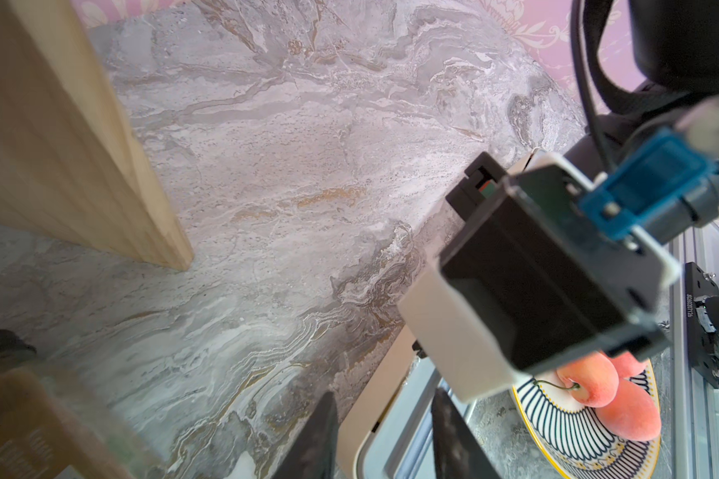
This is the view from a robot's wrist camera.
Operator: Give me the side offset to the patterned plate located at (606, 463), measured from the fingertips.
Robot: 8.1 inches to the right
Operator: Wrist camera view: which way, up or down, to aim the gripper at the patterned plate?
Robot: down
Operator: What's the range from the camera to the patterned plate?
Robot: around 10.2 inches
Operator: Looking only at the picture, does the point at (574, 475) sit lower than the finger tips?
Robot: yes
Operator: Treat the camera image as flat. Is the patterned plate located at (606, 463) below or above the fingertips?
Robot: below
